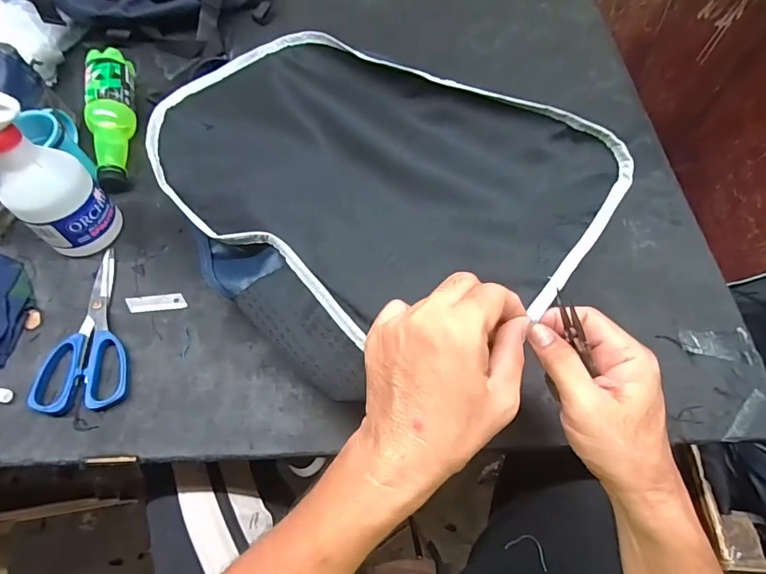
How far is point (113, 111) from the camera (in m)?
0.517
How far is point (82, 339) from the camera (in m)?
0.429
